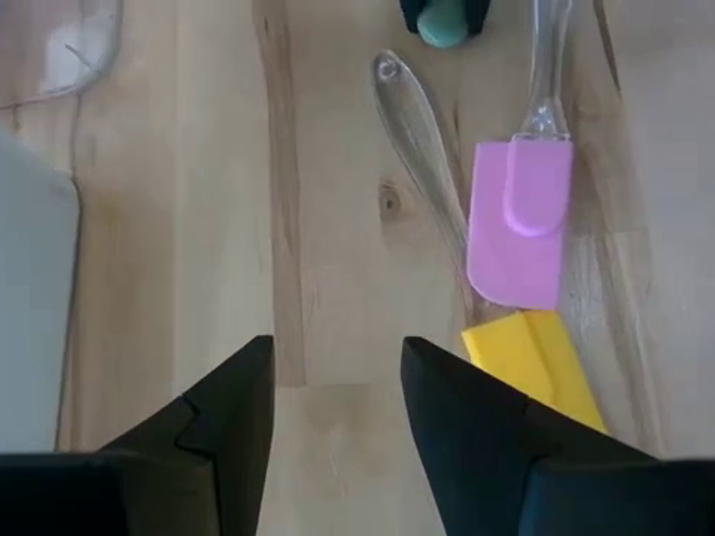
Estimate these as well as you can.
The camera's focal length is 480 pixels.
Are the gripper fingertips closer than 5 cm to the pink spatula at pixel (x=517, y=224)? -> Nope.
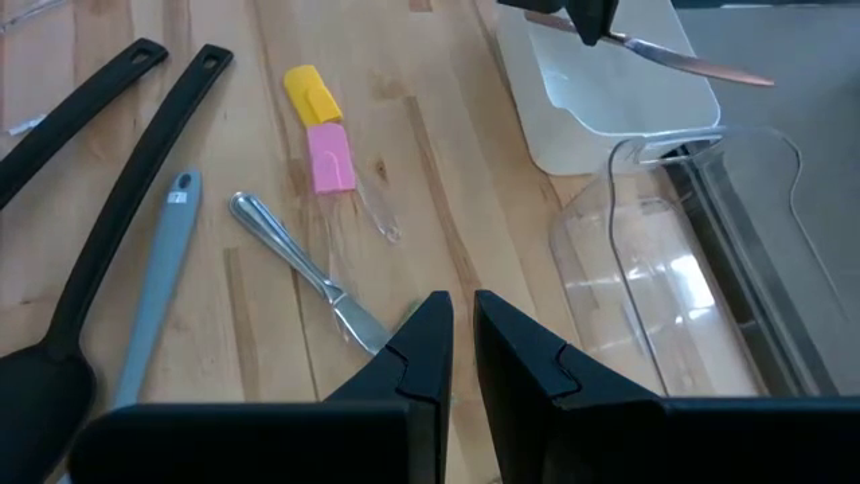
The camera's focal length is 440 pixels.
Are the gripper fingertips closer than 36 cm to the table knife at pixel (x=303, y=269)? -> Yep.
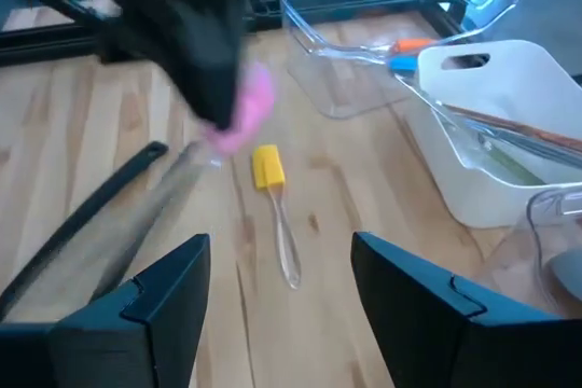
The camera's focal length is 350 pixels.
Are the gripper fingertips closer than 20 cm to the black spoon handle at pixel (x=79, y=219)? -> Nope.
